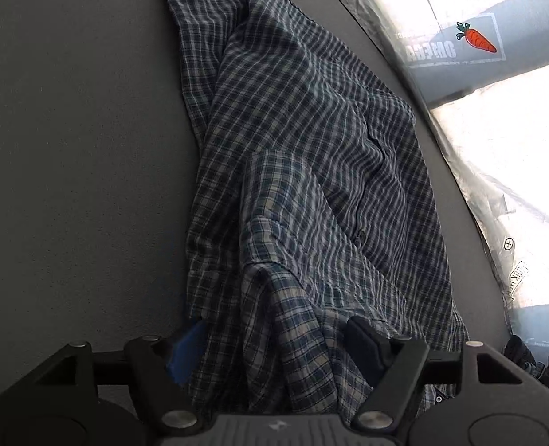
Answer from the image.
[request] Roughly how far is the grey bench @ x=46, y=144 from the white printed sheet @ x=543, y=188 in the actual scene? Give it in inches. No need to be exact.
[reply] Approx. 27 inches
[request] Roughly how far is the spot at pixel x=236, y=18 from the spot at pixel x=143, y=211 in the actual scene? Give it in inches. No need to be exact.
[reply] Approx. 8 inches
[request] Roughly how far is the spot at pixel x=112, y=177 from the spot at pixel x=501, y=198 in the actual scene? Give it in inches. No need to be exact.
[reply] Approx. 25 inches
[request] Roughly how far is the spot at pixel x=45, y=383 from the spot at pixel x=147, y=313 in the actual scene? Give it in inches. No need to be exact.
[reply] Approx. 4 inches
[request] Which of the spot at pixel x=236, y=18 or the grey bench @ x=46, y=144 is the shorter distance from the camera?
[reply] The grey bench @ x=46, y=144
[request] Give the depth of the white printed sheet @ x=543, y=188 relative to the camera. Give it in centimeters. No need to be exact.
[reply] Approx. 46 centimeters
